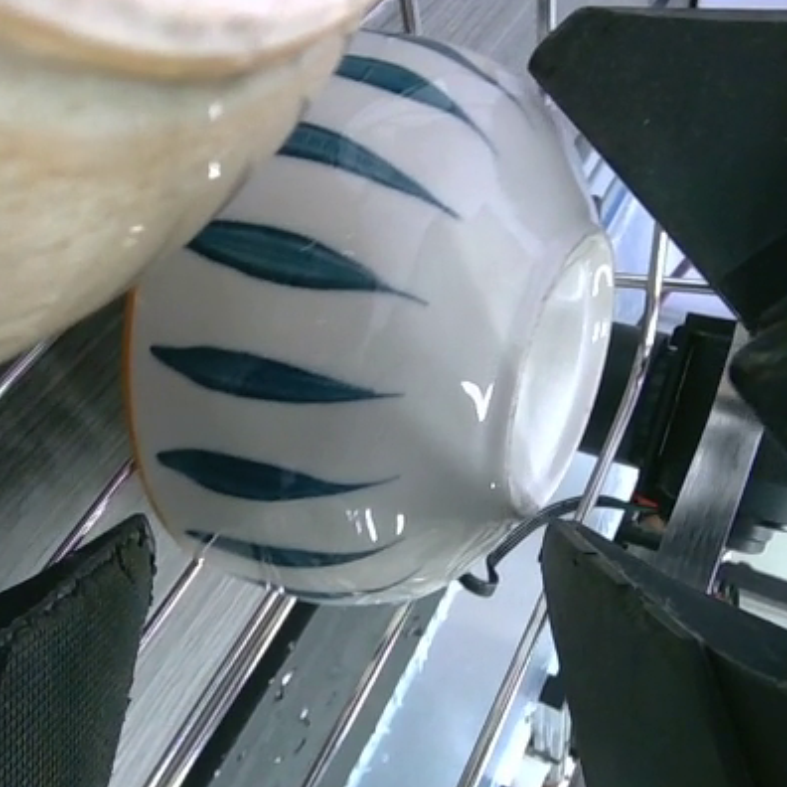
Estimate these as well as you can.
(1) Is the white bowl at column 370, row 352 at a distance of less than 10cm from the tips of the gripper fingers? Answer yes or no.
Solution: Yes
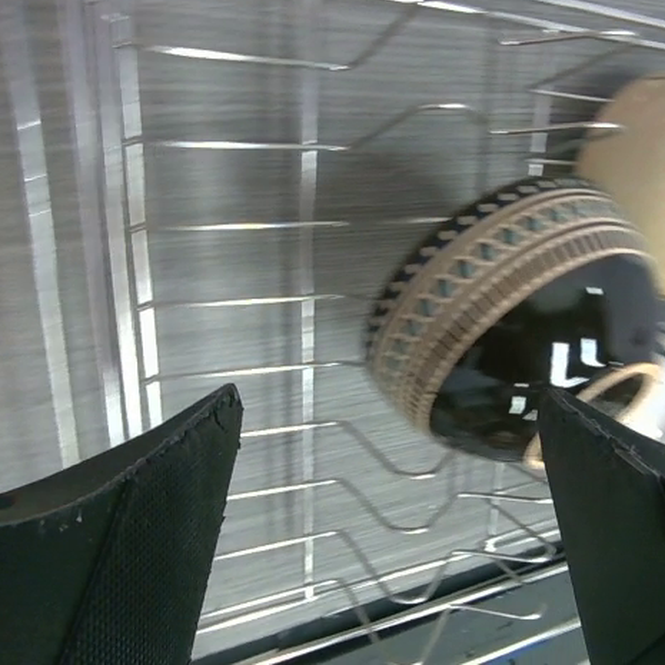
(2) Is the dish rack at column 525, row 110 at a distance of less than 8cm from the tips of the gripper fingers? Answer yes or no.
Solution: No
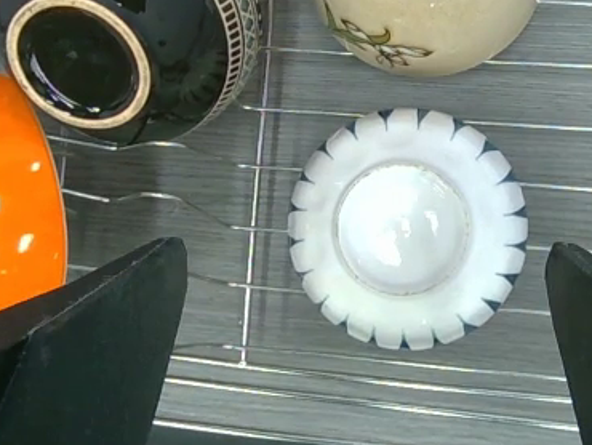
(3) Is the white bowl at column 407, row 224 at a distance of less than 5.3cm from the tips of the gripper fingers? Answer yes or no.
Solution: No
